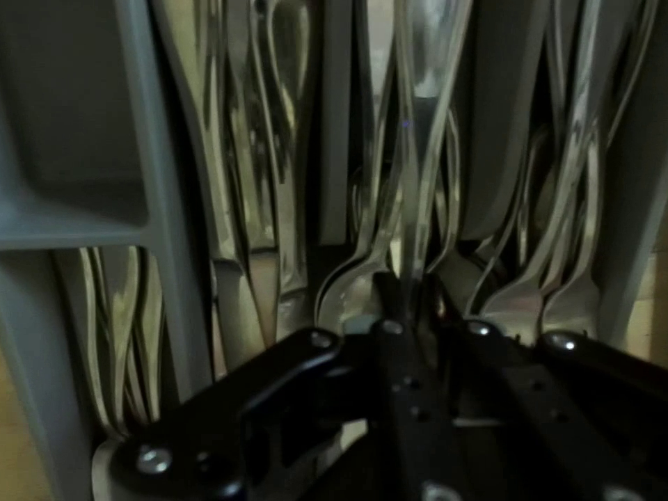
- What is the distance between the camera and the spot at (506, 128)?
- Roughly 18.5 centimetres from the viewpoint.
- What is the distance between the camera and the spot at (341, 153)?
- Roughly 19.1 centimetres from the viewpoint.
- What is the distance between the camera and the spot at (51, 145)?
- Roughly 20.4 centimetres from the viewpoint.
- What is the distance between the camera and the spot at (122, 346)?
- Roughly 22.6 centimetres from the viewpoint.
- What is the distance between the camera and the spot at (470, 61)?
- Roughly 18.8 centimetres from the viewpoint.
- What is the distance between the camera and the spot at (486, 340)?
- Roughly 12.4 centimetres from the viewpoint.
